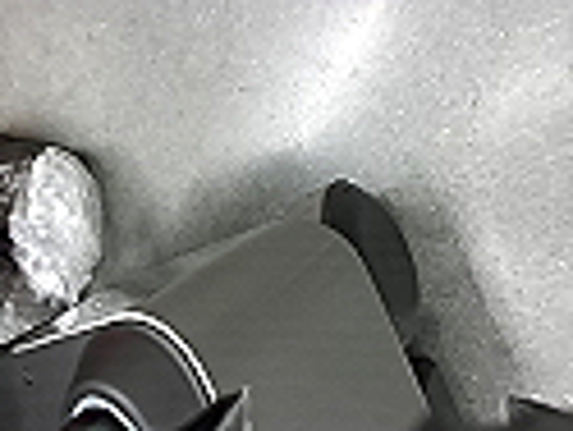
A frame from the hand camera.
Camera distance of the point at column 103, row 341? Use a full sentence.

By my estimate, the point at column 103, row 341 is 182 millimetres from the camera.

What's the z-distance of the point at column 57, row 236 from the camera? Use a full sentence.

The depth of the point at column 57, row 236 is 568 millimetres.

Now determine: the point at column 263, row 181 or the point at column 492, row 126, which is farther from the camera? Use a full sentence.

Of the point at column 263, row 181 and the point at column 492, row 126, the one sitting further away is the point at column 263, row 181.

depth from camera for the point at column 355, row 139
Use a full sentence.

The range from the camera to the point at column 355, row 139 is 396 millimetres.

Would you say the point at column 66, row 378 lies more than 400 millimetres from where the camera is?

no

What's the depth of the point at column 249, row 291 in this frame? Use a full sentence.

The point at column 249, row 291 appears at a camera distance of 189 millimetres.

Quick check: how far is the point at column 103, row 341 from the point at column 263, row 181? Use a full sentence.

The point at column 103, row 341 and the point at column 263, row 181 are 298 millimetres apart.

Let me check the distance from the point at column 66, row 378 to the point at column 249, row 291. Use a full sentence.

Going straight from the point at column 66, row 378 to the point at column 249, row 291 covers 102 millimetres.

